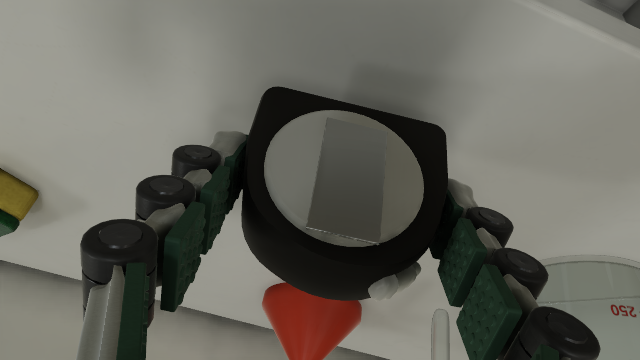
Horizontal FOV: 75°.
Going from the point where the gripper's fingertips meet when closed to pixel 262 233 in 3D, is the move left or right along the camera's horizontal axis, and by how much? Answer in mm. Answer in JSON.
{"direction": "left", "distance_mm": 25}

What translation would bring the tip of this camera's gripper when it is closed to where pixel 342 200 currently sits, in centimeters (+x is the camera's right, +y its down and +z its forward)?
(0.0, -0.1, -2.3)

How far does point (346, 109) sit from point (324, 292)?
0.066m

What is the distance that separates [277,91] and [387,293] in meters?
0.081

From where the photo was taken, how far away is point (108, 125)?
0.226 meters

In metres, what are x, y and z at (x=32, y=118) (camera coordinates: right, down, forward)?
(-0.159, -0.034, 0.231)

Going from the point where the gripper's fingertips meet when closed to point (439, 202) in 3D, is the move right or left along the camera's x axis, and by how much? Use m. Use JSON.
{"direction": "right", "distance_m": 0.033}

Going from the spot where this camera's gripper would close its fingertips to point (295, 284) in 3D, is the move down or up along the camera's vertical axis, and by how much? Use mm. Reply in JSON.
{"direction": "down", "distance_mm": 28}

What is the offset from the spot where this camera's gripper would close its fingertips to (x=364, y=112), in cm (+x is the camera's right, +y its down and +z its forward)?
(1.0, -3.3, 0.7)

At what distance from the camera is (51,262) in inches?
15.81

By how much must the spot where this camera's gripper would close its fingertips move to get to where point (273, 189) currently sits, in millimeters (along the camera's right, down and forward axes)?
(-21, -5, -23)

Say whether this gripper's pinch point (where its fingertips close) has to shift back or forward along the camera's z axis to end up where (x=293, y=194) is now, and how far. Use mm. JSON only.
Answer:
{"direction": "back", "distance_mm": 23}

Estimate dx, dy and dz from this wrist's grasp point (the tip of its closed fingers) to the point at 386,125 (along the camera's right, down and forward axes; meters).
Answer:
(0.018, -0.027, 0.005)

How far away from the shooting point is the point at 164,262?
0.095 meters

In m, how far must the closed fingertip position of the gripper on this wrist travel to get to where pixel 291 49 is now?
0.067

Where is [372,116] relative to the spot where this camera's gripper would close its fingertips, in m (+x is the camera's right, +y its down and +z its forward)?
(0.013, -0.031, 0.006)

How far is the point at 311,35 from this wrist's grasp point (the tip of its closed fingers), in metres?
0.067

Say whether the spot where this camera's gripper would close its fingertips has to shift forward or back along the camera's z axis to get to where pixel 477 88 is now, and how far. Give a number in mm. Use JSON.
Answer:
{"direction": "forward", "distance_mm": 24}

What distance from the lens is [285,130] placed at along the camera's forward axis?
0.140m

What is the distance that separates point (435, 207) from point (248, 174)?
0.202 ft
